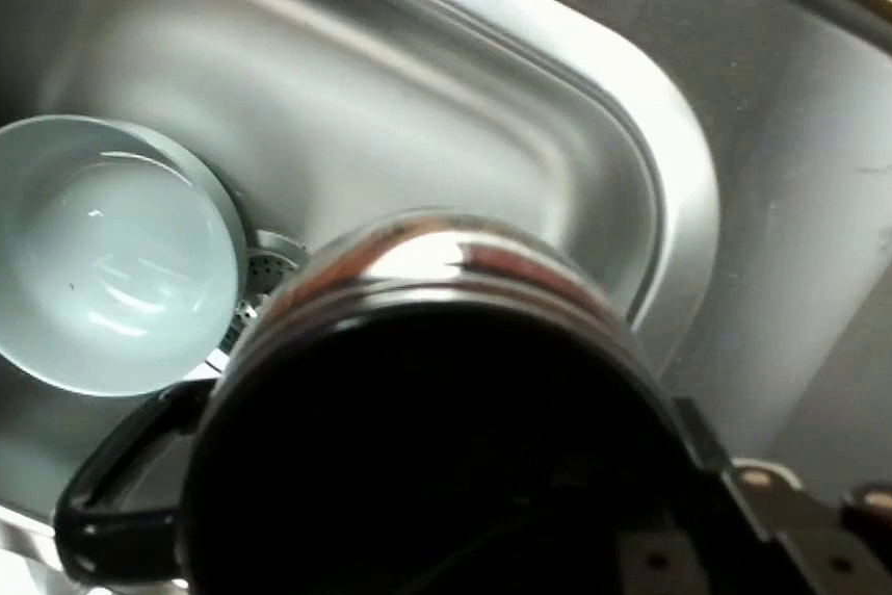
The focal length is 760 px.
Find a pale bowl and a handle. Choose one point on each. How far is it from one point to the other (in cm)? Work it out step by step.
Pale bowl: pixel (94, 256), depth ≈ 52.7 cm
Handle: pixel (117, 540), depth ≈ 14.4 cm
Difference across the image ≈ 23.4 cm
Depth difference = 52.7 - 14.4 = 38.3 cm
Straight-line distance = √(difference across the image² + depth difference²) = √(23.4² + 38.3²) = 44.9 cm
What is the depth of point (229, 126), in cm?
49.6
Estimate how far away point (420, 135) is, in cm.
49.5
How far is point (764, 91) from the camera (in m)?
0.35
